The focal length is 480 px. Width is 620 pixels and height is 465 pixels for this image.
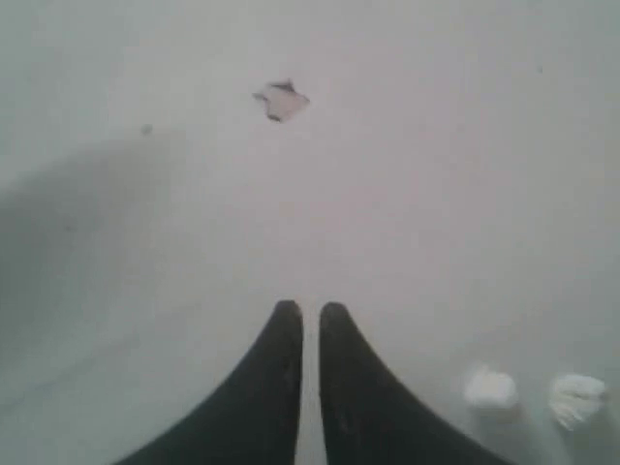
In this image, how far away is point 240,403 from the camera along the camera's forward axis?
2.92 inches

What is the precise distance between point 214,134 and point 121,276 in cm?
8.1

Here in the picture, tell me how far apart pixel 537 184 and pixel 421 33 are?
0.305ft

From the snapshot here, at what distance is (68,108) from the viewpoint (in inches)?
9.60

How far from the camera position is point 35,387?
0.214 meters

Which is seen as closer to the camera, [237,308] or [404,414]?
[404,414]

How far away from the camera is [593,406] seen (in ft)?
0.648

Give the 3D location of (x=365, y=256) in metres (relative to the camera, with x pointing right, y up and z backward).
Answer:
(0.026, -0.021, -0.220)

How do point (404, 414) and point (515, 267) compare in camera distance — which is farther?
point (515, 267)

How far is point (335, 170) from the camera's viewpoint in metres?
0.229

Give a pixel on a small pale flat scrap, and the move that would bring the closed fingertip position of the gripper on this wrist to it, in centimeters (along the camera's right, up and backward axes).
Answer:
(282,100), offset (-1.3, 8.7, -11.8)

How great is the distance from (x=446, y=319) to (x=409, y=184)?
2.49 inches

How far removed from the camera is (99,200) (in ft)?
0.761

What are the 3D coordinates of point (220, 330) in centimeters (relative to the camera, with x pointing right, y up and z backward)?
(-4.0, -5.4, -21.6)

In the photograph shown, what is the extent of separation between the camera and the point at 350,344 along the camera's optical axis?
95mm

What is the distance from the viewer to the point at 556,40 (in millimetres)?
236

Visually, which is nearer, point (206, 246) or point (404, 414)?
point (404, 414)

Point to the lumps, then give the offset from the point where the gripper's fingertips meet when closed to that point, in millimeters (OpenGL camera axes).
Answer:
[491, 390], offset (78, -45, -86)

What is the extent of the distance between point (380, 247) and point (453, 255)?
1.31 inches
